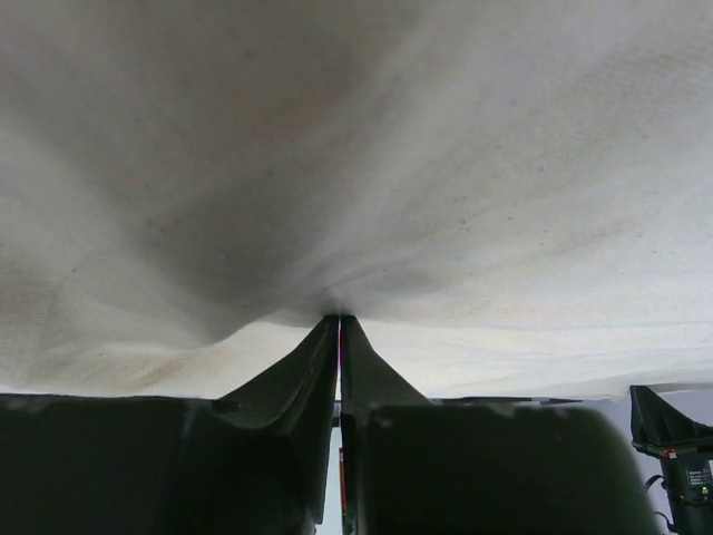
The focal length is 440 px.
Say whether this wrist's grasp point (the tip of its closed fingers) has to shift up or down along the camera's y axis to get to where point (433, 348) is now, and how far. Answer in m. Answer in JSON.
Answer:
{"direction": "down", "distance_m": 0.021}

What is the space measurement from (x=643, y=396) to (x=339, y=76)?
727 millimetres

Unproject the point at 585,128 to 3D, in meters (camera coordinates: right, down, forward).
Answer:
(0.034, -0.021, 0.064)

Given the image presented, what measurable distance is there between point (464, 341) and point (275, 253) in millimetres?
132

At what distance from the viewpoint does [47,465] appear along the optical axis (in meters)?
0.030

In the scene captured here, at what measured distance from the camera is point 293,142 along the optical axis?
6.3cm

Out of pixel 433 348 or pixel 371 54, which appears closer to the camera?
pixel 371 54

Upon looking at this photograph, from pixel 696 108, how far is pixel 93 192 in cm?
9.2

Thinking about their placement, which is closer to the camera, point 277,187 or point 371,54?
point 371,54

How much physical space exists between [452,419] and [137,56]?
5.0 cm

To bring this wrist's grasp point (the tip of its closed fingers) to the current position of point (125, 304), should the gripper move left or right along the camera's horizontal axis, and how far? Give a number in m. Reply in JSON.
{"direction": "left", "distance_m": 0.056}

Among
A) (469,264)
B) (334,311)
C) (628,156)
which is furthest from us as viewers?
(334,311)

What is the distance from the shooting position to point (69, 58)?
4.8cm

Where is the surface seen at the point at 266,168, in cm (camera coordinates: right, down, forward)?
(-1.3, -1.6, 6.9)

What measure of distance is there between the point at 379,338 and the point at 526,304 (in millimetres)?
59

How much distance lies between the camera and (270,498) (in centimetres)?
5.4

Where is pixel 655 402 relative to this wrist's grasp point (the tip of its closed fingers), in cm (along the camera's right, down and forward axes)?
(43.4, 17.3, 46.4)

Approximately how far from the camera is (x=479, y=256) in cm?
10.8

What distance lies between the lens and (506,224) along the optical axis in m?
0.092

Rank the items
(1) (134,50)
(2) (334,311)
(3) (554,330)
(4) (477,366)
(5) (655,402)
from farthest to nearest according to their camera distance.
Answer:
(5) (655,402) > (4) (477,366) > (3) (554,330) > (2) (334,311) > (1) (134,50)

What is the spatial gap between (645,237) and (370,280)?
0.221ft

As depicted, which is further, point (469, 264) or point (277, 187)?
point (469, 264)

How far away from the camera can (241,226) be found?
0.085 meters

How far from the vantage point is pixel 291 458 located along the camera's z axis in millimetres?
53

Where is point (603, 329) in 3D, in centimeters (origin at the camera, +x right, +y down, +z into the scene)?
(11.8, 2.8, 20.6)

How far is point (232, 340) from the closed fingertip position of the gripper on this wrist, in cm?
4.1

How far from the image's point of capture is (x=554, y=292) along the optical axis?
14.2 centimetres
